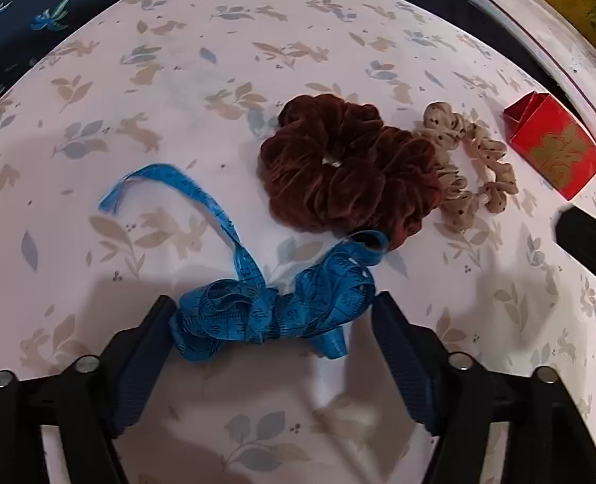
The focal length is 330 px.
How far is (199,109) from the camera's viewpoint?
0.159 m

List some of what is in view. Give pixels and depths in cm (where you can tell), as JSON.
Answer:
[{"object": "table", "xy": [191, 40], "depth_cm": 18.2}, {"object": "beige dotted scrunchie", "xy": [468, 167], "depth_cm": 18.1}, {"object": "bunched blue measuring tape", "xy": [266, 307], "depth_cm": 11.0}, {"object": "red box", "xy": [556, 147]}, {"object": "dark red scrunchie", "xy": [346, 172], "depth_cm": 12.8}]

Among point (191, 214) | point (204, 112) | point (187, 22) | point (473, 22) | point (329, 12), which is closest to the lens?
point (191, 214)

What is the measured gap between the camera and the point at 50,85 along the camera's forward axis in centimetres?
14.4

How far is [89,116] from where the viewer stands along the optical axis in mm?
142

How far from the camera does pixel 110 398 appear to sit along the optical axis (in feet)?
0.206

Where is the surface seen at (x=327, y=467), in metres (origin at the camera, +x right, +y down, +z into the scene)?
(0.013, 0.091, 0.108)

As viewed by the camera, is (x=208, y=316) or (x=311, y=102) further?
(x=311, y=102)

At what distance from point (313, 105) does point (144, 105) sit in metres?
0.093

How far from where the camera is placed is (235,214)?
14.0 centimetres

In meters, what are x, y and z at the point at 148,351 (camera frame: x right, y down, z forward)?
(-0.043, 0.033, 0.084)

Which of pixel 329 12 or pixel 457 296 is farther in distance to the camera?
pixel 329 12

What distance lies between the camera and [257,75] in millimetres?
178

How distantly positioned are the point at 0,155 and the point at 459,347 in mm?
262

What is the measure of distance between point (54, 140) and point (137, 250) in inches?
3.33

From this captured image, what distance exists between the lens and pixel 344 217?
0.130 meters

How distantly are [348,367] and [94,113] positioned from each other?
0.179 metres

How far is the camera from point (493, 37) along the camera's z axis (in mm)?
340
